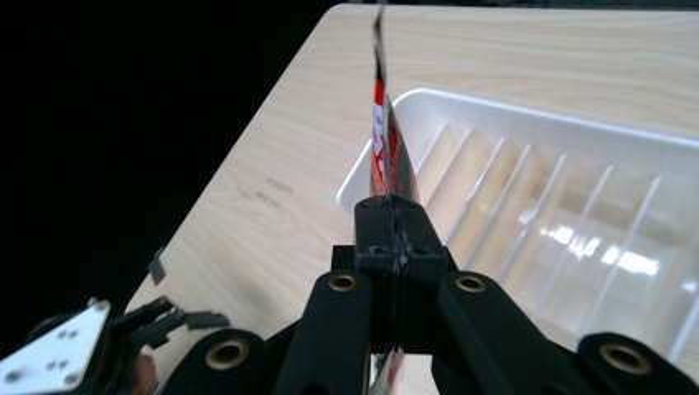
Where along the depth axis is the white ribbed tray near x=577, y=239, counting from the camera? -> Maybe 28 centimetres.
Say the depth of pixel x=350, y=30. -> The camera is 54 centimetres from pixel x=350, y=30.
need distance pixel x=350, y=30 to the white ribbed tray near x=577, y=239 -> ~43 centimetres
From the camera, how far is pixel x=498, y=297? -> It's roughly 7 centimetres from the lens.
Depth-wise, pixel x=610, y=147 or pixel x=271, y=102: which comes first? -> Closer: pixel x=610, y=147
ok so pixel x=678, y=23 and pixel x=200, y=272, which one is further away from the camera in this shot -> Pixel x=200, y=272 is the more distant one.
